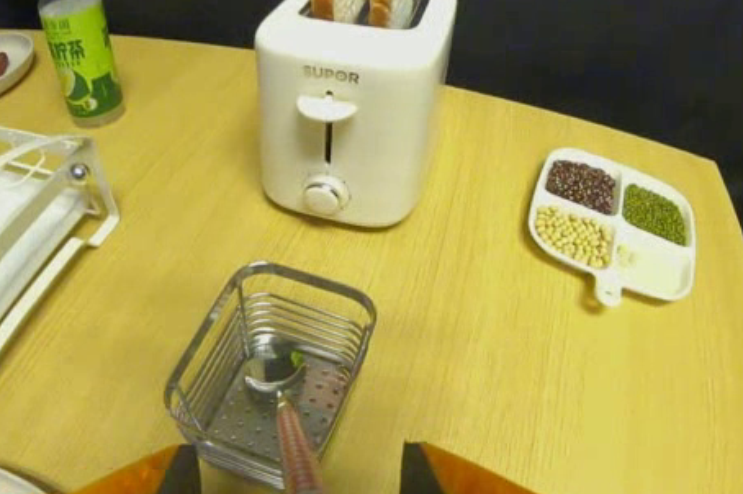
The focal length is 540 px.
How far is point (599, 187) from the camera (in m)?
0.40
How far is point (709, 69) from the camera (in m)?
0.53
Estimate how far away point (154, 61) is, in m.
0.60
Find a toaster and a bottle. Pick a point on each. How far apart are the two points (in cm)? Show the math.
Toaster: at (351, 76), depth ≈ 30.1 cm
Bottle: at (74, 13), depth ≈ 40.4 cm
Gap across the image ≈ 26.3 cm
Depth gap = 40.4 - 30.1 = 10.3 cm
Distance = √(gap across the image² + depth gap²) = √(26.3² + 10.3²) = 28.2 cm
